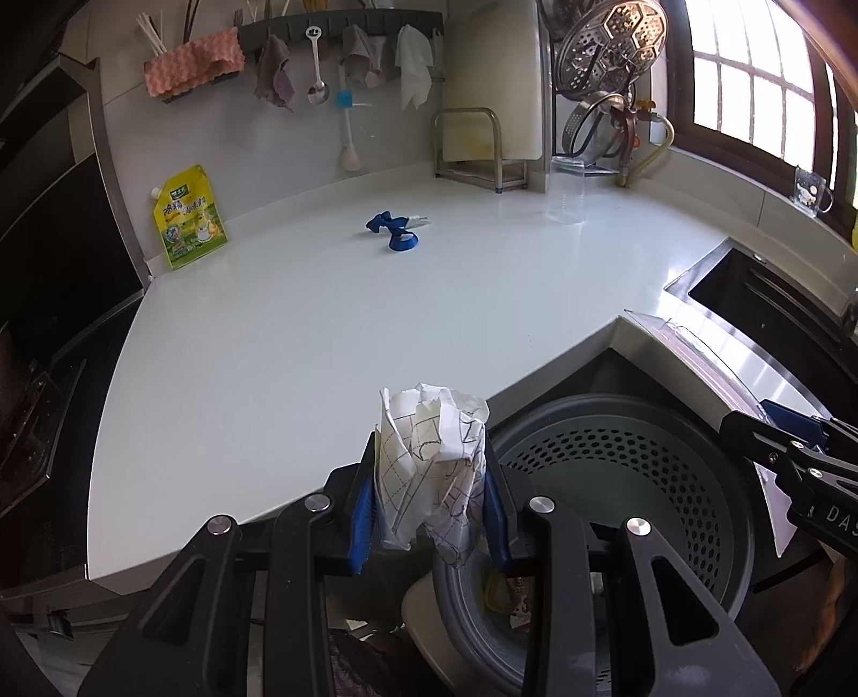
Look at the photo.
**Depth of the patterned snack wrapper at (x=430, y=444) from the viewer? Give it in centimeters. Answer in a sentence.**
Relative to the camera, the patterned snack wrapper at (x=430, y=444) sits at a depth of 9.2 centimeters.

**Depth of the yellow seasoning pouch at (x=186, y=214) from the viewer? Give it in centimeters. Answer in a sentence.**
Relative to the camera, the yellow seasoning pouch at (x=186, y=214) sits at a depth of 44.7 centimeters.

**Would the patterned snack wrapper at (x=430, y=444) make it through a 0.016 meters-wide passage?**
no

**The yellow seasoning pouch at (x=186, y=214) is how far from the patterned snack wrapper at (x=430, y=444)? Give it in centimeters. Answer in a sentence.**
The segment joining the patterned snack wrapper at (x=430, y=444) and the yellow seasoning pouch at (x=186, y=214) has a length of 64.8 centimeters.

